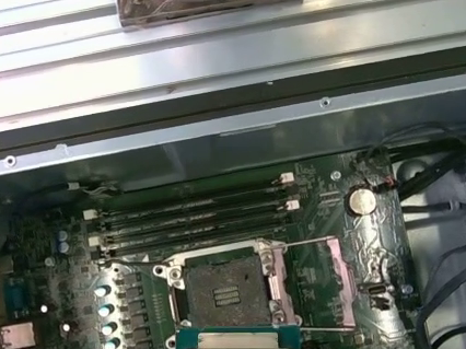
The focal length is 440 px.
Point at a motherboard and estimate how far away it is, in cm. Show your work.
Location: (288, 244)
Endpoints: (32, 333), (415, 287)
Size in pixels = sqrt((415 - 32)**2 + (333 - 287)**2) = 386 px
Real size ~ 28.2 cm
Depth = focal length * real size / size in pixels = 440 * 28.2 / 386 = 32.1 cm
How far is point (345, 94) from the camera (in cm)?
18.6
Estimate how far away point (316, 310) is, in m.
0.325
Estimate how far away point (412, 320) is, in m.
0.323
